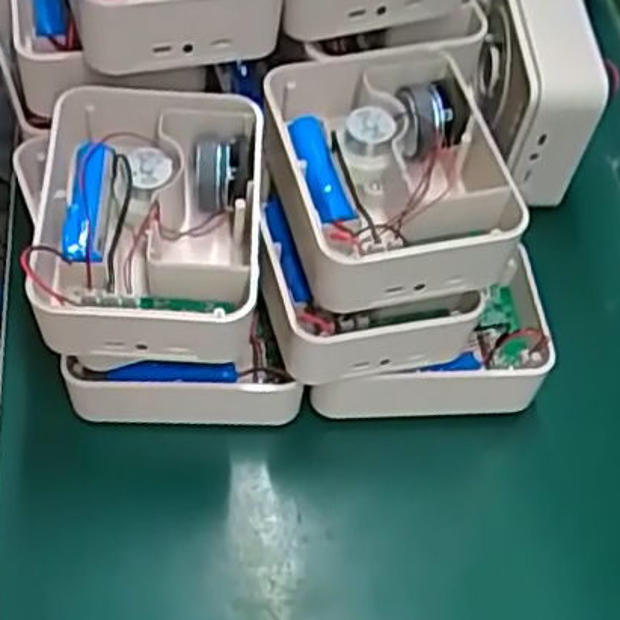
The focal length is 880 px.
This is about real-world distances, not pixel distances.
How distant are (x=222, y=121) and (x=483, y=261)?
14.0cm

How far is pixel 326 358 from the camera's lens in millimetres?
427

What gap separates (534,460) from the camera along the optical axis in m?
0.49

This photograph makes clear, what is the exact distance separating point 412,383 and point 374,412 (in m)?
0.03

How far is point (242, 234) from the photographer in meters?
0.43

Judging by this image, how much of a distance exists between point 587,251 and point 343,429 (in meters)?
0.20

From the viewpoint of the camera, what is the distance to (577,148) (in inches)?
21.77

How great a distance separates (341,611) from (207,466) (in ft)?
0.38

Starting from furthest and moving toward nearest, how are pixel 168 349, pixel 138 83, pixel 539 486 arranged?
pixel 539 486
pixel 138 83
pixel 168 349

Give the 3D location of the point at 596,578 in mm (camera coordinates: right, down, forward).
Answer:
(152, 143, 463)

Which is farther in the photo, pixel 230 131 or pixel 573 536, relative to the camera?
pixel 573 536

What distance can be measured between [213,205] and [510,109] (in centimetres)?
19.3

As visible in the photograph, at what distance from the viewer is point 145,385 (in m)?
0.44

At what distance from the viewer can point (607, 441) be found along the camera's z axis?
0.51 meters

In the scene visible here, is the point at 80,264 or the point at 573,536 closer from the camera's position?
the point at 80,264

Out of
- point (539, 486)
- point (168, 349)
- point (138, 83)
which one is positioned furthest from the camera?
point (539, 486)

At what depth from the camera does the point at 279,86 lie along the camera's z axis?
46.7 cm

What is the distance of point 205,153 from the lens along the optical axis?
0.43 meters

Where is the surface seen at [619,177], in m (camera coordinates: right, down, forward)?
(0.203, -0.084, 0.616)

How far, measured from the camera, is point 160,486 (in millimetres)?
496

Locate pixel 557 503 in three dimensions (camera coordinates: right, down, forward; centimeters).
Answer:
(13.6, 10.7, 48.5)

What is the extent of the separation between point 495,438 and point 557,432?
3.7 cm
